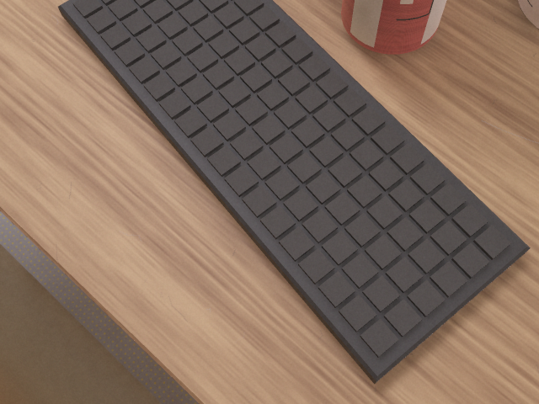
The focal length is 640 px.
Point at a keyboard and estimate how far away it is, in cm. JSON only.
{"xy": [306, 166], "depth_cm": 42.5}
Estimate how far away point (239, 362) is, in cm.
39.1
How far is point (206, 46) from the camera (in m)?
0.470
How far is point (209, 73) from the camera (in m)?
0.457
